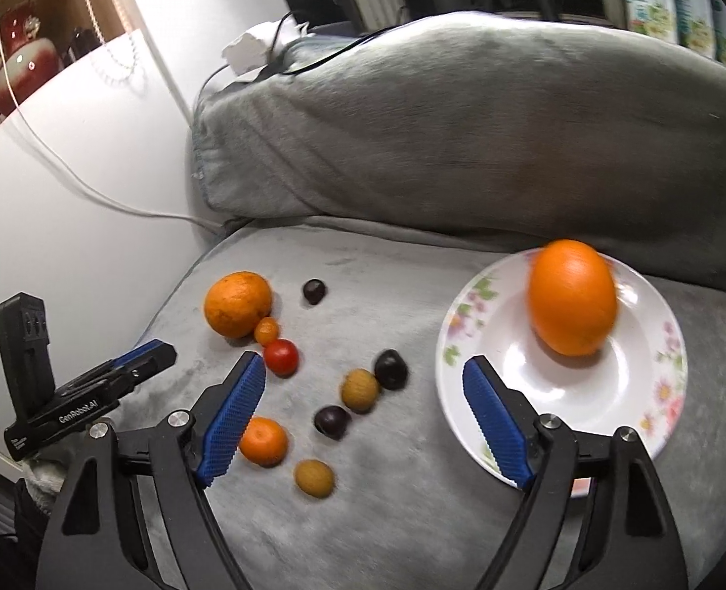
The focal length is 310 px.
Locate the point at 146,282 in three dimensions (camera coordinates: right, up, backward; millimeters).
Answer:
(-319, 14, -366)

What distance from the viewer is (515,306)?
20.6cm

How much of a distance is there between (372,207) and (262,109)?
0.545 ft

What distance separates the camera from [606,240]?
19.0 centimetres

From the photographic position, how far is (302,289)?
29.4 cm

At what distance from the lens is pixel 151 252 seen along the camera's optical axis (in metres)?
0.366

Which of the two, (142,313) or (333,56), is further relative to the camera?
(142,313)

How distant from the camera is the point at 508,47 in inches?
5.00

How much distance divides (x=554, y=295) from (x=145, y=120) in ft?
1.679

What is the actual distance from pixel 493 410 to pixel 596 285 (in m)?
0.118

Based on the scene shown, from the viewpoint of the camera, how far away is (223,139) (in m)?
0.344

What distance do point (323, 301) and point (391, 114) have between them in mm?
179

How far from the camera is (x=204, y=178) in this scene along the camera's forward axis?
0.361m

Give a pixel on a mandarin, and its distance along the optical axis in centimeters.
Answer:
[263,441], 18.7 centimeters

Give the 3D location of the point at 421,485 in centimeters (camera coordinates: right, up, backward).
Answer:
(3.6, -11.9, -16.0)

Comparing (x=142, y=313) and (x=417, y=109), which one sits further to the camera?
(x=142, y=313)

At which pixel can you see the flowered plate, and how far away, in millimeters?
(581, 400), 151 millimeters

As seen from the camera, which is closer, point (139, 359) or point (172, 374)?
point (139, 359)

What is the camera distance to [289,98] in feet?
0.786

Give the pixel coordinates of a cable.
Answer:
(88, 188)
